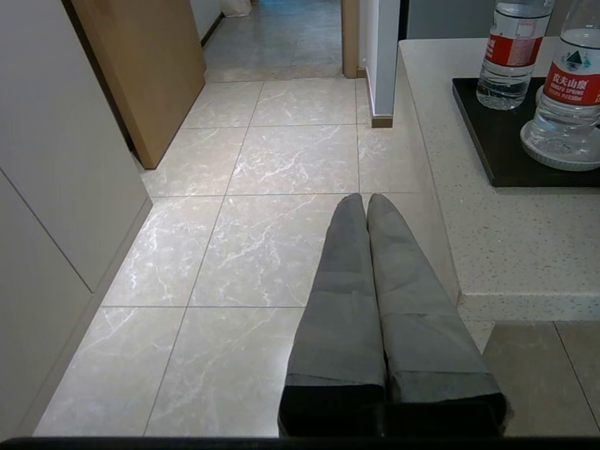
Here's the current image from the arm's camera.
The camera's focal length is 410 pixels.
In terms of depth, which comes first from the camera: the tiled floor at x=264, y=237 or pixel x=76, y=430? Pixel x=76, y=430.
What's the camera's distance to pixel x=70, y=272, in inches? About 51.6 in.
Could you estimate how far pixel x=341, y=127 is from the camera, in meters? About 2.325 m.
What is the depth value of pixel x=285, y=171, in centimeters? About 204.5 cm.
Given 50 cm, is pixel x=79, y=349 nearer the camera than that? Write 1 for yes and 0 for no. 0
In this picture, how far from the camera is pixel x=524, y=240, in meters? About 0.374 m.
